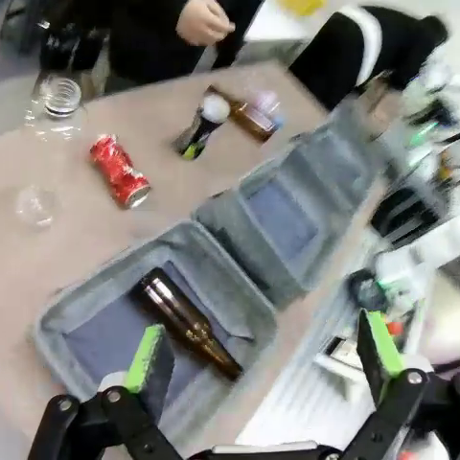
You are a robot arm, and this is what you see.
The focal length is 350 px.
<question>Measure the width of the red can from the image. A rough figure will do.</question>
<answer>approximately 48 millimeters</answer>
